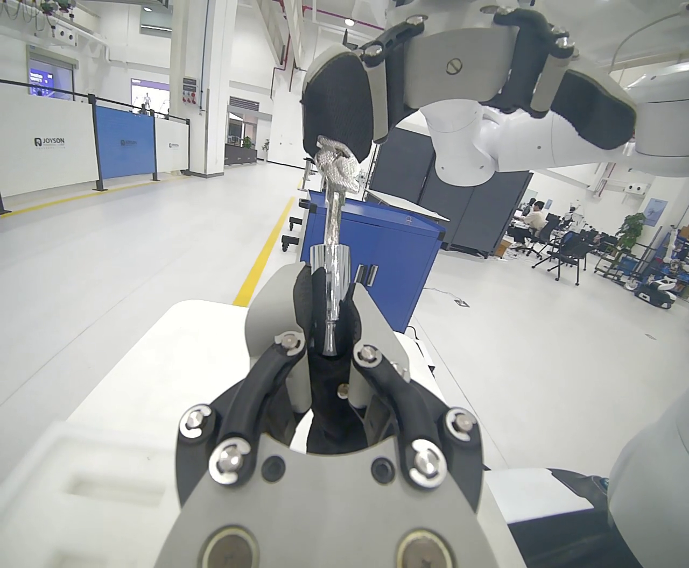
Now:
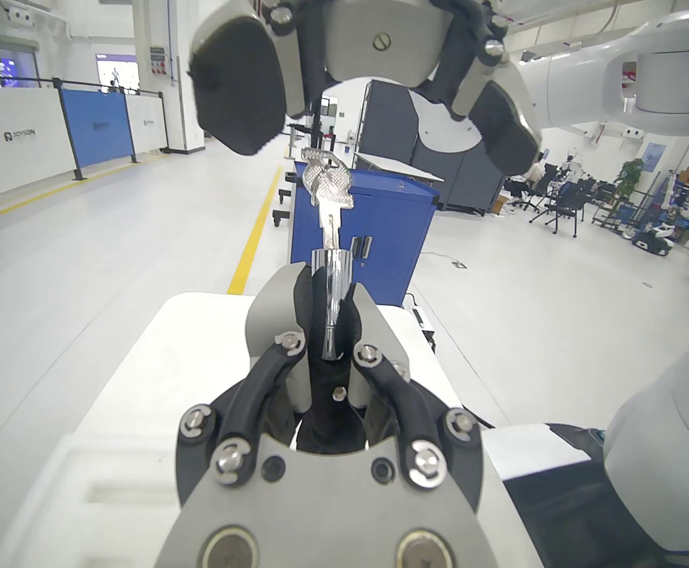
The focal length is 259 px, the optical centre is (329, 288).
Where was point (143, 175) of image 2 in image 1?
[162, 192]
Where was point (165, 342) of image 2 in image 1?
[167, 345]
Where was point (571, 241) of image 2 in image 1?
[573, 289]
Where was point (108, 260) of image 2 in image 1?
[117, 267]
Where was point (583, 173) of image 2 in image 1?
[585, 224]
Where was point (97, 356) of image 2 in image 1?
[91, 360]
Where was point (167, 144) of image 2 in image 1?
[188, 167]
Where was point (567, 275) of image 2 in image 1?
[569, 322]
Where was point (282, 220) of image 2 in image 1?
[290, 246]
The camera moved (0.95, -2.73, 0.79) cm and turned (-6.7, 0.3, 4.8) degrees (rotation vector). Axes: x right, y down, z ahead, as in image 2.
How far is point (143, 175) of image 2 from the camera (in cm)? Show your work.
In image 1: (162, 192)
Lens distortion: too large to triangulate
Estimated depth ≈ 370.0 cm
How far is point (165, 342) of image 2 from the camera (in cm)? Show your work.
In image 1: (167, 345)
Lens distortion: small
With the camera's turn undone = (167, 345) rotated by (6.7, -0.3, -4.8) degrees = (173, 327)
Shift in y = 327 - 342 = -15 px
Pixels from centre = 327 - 288 = 39 px
Depth = (focal length · move down - pixels from centre · move ahead) / shift = (259 · (-2.73) - 39 · 0.79) / (-15) = (-707.07 - 30.81) / (-15) = -737.88 / (-15) = 49.2 cm
